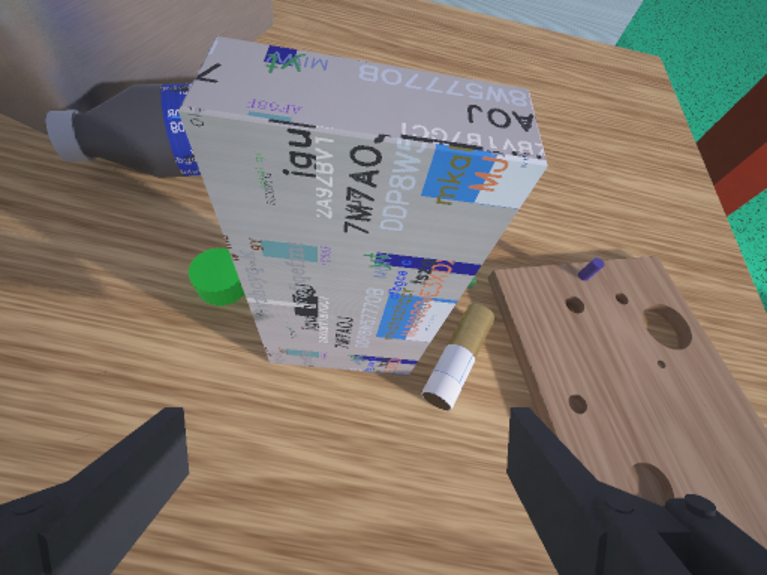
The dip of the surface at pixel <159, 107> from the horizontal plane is 22 degrees.
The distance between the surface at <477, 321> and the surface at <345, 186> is 6.1 in.
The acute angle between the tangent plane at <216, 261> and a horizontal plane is 0 degrees.
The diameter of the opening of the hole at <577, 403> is 0.4 in.
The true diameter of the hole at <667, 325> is 1.3 in.
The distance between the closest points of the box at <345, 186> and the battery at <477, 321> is 0.4 in.
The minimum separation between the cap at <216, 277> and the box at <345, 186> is 1.1 in.
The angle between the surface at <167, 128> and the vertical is 43 degrees.
